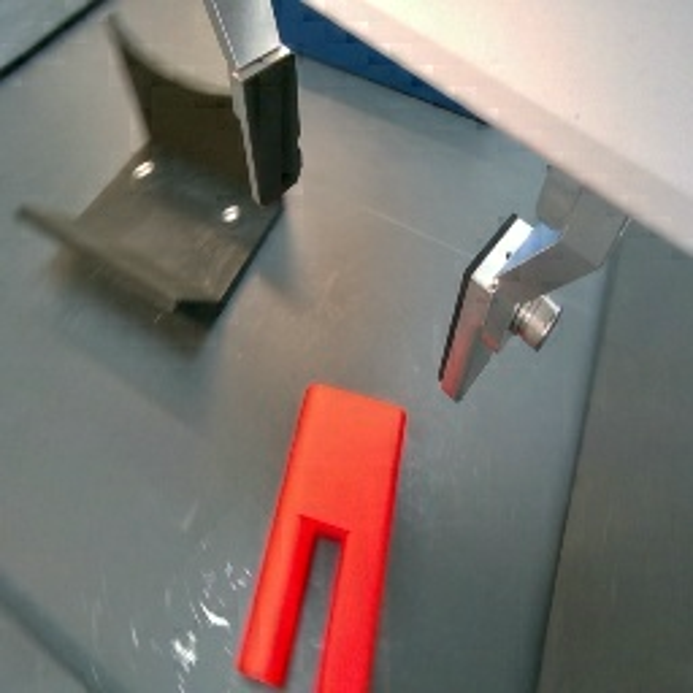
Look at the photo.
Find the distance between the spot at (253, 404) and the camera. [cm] 23.2 cm, roughly.
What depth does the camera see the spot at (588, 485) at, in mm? Its depth is about 197 mm.
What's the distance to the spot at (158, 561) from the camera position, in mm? The camera is 198 mm from the spot at (158, 561).
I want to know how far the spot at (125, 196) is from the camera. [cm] 29.3 cm from the camera.
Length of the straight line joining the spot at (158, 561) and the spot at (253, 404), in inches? Close to 2.9 in.
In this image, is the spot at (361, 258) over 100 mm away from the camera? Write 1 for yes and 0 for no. 1
